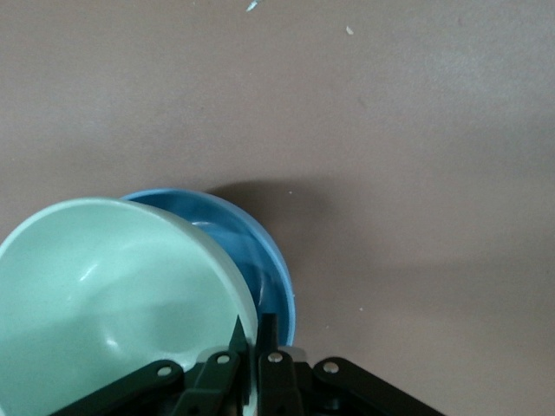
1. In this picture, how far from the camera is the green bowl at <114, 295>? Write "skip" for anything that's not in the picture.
Around 6.8 in
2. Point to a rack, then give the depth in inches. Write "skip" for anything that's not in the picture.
skip
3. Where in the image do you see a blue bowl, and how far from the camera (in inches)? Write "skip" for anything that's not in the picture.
<252, 251>, 7.9 in
